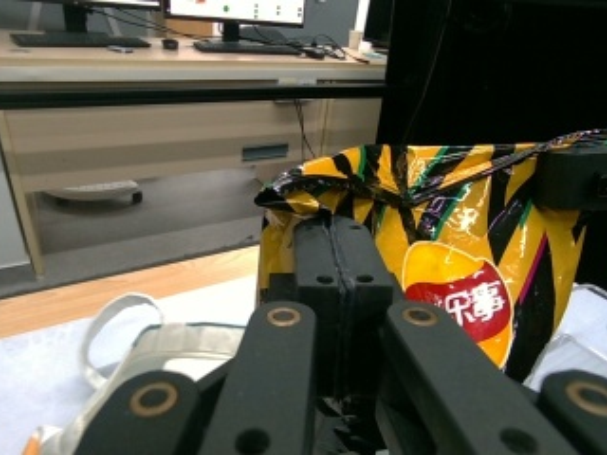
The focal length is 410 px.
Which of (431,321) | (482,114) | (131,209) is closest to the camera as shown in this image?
(431,321)

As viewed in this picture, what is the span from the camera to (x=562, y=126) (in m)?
1.284

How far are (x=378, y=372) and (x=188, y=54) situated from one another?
157.8 cm

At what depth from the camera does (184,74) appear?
1332 mm

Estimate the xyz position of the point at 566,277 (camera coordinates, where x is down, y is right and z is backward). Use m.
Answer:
(0.023, 0.117, -0.189)

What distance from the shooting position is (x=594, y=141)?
17.0cm

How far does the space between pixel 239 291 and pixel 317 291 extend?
18.00 inches

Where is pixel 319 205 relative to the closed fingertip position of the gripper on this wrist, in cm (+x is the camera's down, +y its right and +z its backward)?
(-1.5, 0.1, -3.0)

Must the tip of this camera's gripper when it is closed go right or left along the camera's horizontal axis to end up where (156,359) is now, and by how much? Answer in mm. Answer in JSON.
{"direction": "left", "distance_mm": 126}

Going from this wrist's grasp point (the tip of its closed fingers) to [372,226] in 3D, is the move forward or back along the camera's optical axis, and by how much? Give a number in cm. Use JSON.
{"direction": "forward", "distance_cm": 5.0}

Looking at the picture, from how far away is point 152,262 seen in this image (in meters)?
1.558

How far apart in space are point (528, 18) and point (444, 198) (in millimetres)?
1482

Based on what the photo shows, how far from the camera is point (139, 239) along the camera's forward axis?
168.3cm

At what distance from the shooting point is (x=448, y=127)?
5.312 feet

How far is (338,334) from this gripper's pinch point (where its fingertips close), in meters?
0.034

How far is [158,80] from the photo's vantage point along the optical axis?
4.264ft

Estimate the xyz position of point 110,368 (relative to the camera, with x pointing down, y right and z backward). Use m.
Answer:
(0.139, -0.190, -0.395)

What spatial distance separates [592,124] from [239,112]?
112.9 centimetres

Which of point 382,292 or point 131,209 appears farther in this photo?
point 131,209

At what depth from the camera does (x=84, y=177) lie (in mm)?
1374

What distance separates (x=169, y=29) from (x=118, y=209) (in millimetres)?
876

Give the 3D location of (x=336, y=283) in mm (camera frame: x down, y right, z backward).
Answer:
(11, 7, -83)

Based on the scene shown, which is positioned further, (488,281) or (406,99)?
(406,99)

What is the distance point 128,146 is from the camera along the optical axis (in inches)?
55.38

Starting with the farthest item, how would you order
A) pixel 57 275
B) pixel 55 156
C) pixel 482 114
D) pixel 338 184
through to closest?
1. pixel 482 114
2. pixel 57 275
3. pixel 55 156
4. pixel 338 184

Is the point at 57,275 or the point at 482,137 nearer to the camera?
the point at 57,275

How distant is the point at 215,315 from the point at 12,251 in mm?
1214
